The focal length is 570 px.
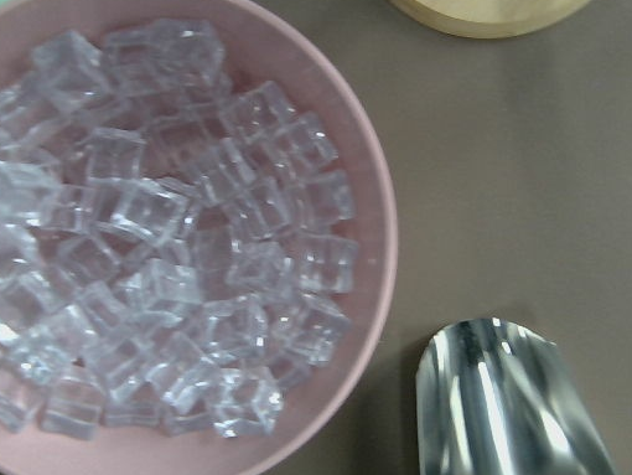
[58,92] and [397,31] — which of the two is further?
[397,31]

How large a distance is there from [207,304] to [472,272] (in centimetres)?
14.1

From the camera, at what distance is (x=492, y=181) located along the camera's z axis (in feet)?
0.989

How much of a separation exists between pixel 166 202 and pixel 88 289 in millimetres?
53

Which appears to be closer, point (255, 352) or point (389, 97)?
point (255, 352)

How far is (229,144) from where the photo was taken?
254mm

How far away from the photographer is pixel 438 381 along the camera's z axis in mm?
291

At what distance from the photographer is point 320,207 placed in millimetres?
250

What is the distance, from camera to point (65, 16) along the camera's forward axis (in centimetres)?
22.1

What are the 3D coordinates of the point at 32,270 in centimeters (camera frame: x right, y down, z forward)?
(-12.7, 1.5, 25.5)

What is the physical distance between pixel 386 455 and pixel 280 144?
184mm

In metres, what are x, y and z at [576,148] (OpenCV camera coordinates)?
(0.135, -0.046, 0.299)

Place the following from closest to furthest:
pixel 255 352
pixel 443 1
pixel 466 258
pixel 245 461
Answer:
1. pixel 245 461
2. pixel 255 352
3. pixel 443 1
4. pixel 466 258

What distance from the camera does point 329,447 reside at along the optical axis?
0.321 meters

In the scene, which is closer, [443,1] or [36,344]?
[36,344]

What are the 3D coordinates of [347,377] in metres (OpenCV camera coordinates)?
(0.012, 0.054, 0.225)

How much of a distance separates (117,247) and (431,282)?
6.35 inches

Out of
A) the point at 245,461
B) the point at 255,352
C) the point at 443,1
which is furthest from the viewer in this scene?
the point at 443,1

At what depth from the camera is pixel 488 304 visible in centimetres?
31.0

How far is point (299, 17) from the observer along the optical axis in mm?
292

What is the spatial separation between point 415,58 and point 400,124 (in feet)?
0.112

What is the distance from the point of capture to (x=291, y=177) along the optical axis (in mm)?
254
